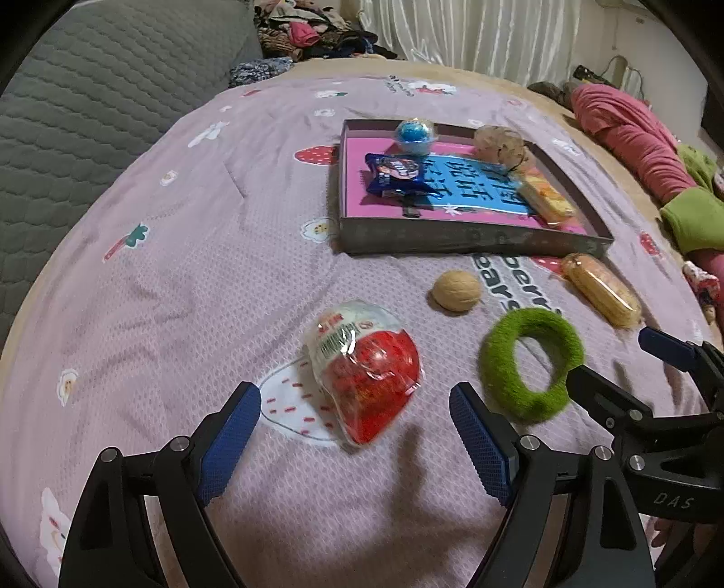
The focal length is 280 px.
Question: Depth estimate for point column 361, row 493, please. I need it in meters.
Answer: 0.121 meters from the camera.

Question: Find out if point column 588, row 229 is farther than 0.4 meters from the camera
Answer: no

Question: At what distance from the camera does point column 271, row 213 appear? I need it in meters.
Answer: 0.247 meters from the camera.

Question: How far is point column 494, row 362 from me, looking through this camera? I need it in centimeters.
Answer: Estimated at 14.8 centimeters.

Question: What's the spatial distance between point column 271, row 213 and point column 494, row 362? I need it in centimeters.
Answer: Approximately 22.6 centimeters.

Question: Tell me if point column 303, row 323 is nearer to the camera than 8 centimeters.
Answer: no

